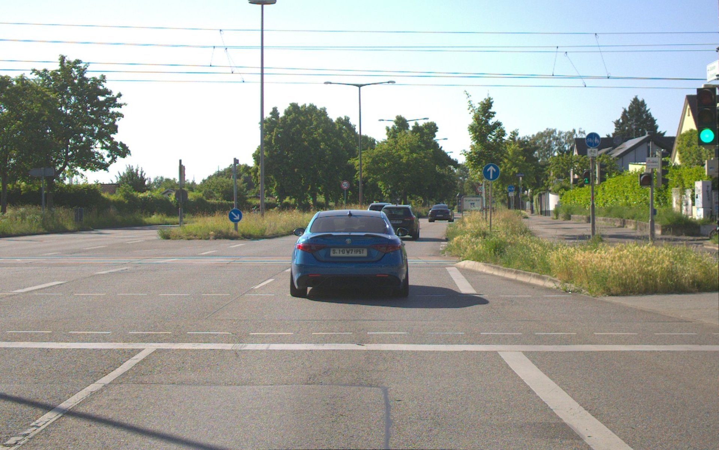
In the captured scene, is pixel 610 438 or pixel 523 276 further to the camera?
pixel 523 276

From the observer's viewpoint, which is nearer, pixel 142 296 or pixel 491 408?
pixel 491 408

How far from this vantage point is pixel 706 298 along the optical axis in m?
19.6

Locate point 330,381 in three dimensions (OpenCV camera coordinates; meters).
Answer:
(-0.23, 1.35, 10.86)

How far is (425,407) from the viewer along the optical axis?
9.47 meters

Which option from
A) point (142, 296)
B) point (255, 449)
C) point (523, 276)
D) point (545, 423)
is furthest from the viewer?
point (523, 276)

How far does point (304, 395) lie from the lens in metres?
9.91

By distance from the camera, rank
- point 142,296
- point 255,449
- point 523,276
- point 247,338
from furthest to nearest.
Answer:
point 523,276 > point 142,296 > point 247,338 > point 255,449

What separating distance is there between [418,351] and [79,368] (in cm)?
351

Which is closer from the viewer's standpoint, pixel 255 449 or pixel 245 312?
pixel 255 449

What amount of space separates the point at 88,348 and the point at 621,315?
769 cm

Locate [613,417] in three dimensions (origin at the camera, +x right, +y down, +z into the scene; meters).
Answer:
(1.85, 1.41, 9.27)

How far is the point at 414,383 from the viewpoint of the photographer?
10823 millimetres

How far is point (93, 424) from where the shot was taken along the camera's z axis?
8.56 metres

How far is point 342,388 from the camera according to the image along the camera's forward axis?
10.4 meters

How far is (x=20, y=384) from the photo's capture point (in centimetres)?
1041

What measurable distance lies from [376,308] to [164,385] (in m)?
7.86

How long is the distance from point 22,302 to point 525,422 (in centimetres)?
1132

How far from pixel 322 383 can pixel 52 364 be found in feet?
8.95

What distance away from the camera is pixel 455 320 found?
16650mm

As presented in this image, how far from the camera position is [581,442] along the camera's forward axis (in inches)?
322

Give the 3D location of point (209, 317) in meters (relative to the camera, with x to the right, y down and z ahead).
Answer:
(-1.89, 1.24, 16.50)

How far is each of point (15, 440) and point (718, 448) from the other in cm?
439
